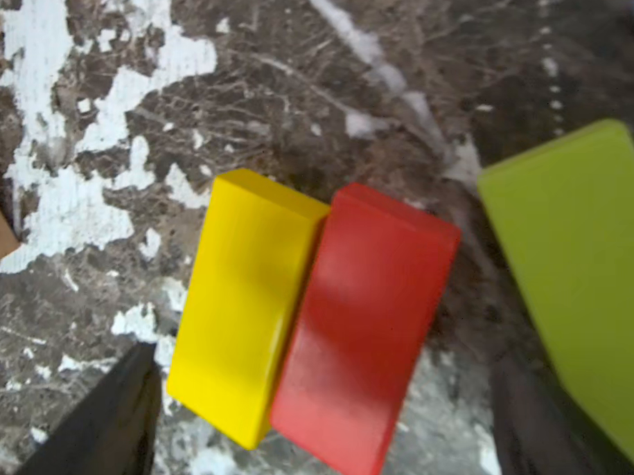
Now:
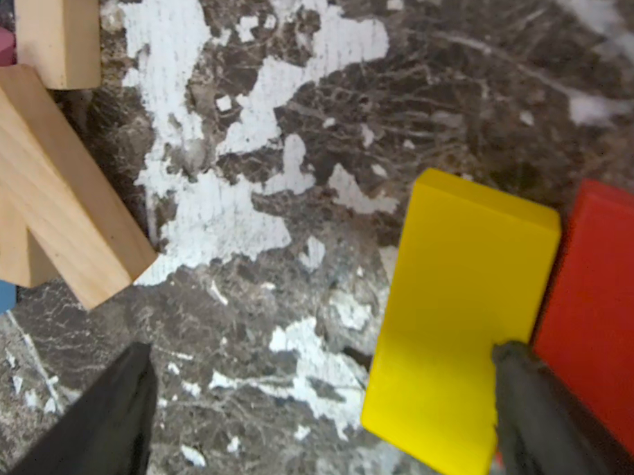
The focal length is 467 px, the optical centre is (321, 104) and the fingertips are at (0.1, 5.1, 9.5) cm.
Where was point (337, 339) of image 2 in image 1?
[166, 322]
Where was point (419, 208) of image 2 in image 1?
[216, 200]
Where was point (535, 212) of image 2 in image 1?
[308, 206]
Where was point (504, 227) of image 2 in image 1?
[275, 217]
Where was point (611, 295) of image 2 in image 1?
[350, 275]
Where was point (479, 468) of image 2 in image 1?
[253, 429]
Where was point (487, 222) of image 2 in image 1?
[263, 213]
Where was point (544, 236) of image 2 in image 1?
[303, 224]
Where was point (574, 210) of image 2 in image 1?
[332, 205]
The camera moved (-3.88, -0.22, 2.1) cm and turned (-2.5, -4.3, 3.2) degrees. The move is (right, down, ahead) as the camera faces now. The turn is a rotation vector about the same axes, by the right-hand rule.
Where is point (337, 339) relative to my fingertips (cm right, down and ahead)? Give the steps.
In image 1: (166, 322)
Lens distortion: small
Corrected for the turn = (166, 322) rotated by (2.5, 4.3, -3.2) degrees = (218, 300)
Parallax in x = 218 - 337 = -119 px
Pixels from centre = 218 - 321 = -103 px
Depth = (focal length * move right - pixels from centre * move ahead) / parallax = (467 * (-3.88) - (-103) * 2.1) / (-119) = (-1811.96 - (-216.3)) / (-119) = -1595.66 / (-119) = 13.4 cm
Right of the camera: about 0.4 cm
Down from the camera: about 6.3 cm
Offset = (right, down, depth) - fingertips = (0.4, 6.3, 13.4) - (0.1, 5.1, 9.5) = (0.3, 1.2, 3.9) cm
Between the fingers? no
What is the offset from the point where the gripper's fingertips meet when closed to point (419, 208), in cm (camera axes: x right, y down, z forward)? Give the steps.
In image 1: (216, 200)
Lens distortion: small
Corrected for the turn = (216, 200) rotated by (2.5, 4.3, -3.2) degrees = (258, 182)
Parallax in x = 258 - 419 = -161 px
Pixels from centre = 258 - 321 = -63 px
Depth = (focal length * move right - pixels from centre * move ahead) / parallax = (467 * (-3.88) - (-63) * 2.1) / (-161) = (-1811.96 - (-132.3)) / (-161) = -1679.66 / (-161) = 10.4 cm
Right of the camera: about 2.2 cm
Down from the camera: about 2.1 cm
Offset = (right, down, depth) - fingertips = (2.2, 2.1, 10.4) - (0.1, 5.1, 9.5) = (2.1, -3.0, 0.9) cm
Between the fingers? no
